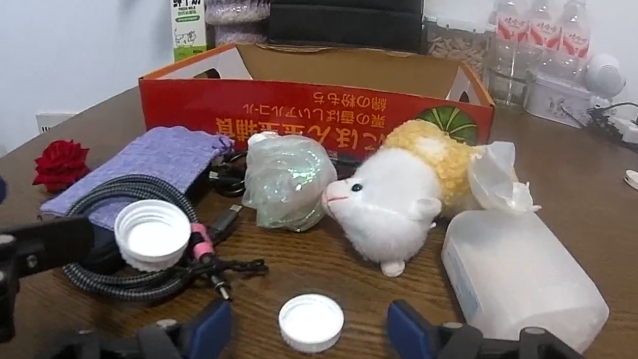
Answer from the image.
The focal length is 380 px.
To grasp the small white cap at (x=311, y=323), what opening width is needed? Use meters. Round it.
I'd say 0.03 m.
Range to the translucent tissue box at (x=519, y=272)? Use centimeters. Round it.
I'd estimate 16 cm.
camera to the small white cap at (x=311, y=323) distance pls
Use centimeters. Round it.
Roughly 17 cm from the viewpoint.
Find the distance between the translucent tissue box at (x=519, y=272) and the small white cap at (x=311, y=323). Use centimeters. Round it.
Approximately 10 cm.
